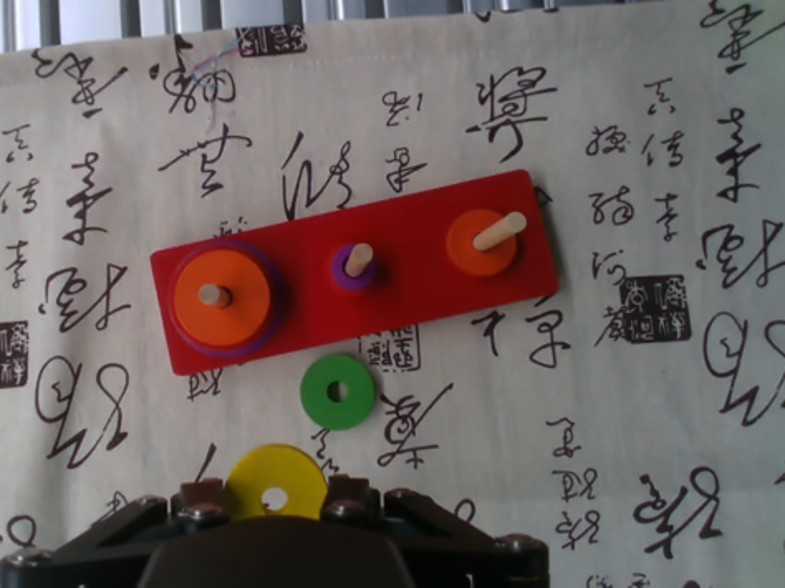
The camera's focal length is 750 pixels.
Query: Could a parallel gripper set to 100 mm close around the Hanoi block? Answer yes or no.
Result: Yes
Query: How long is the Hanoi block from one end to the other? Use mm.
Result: 177
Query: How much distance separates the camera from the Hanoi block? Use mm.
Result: 337
